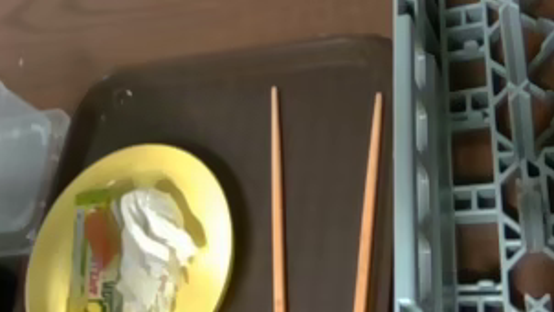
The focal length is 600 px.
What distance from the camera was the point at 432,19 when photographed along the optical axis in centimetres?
38.6

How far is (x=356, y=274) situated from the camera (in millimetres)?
373

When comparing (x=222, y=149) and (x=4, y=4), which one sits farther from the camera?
(x=4, y=4)

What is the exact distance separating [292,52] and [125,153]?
0.16 m

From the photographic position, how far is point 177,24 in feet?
1.80

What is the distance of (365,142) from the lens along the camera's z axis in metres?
0.41

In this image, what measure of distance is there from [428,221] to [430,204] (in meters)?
0.01

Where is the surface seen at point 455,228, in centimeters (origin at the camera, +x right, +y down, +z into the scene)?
(10.7, 4.4, 35.9)

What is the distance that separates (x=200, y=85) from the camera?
1.643 feet

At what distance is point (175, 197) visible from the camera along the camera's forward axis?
454 mm

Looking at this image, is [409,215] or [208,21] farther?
[208,21]

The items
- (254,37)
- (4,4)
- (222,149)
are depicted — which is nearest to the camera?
(222,149)

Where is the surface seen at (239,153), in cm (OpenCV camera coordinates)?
(-2.9, -0.2, 45.4)

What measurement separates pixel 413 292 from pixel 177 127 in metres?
0.28

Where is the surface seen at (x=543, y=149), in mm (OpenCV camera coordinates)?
(155, -3, 350)

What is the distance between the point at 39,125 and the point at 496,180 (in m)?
0.39

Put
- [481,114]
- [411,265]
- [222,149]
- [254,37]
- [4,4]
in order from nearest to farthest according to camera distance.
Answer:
[411,265]
[481,114]
[222,149]
[254,37]
[4,4]

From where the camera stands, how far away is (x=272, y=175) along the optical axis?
0.43 meters

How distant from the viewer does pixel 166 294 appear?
16.43 inches

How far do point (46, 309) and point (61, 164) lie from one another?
0.423ft

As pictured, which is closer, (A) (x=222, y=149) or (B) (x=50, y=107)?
(A) (x=222, y=149)

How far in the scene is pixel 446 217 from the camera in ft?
1.11

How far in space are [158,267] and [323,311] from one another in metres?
0.12
